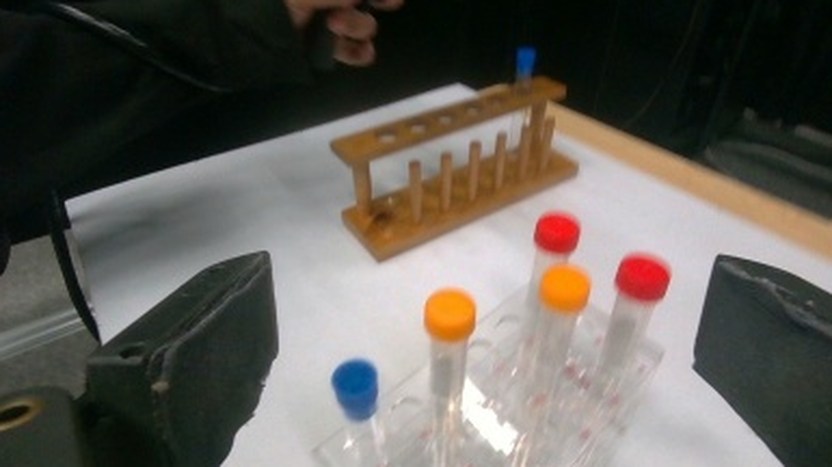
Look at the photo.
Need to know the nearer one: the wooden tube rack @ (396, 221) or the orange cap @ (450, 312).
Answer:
the orange cap
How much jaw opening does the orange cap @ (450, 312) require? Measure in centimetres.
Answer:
2 cm
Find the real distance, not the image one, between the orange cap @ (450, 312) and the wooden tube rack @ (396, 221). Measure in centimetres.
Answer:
23 cm
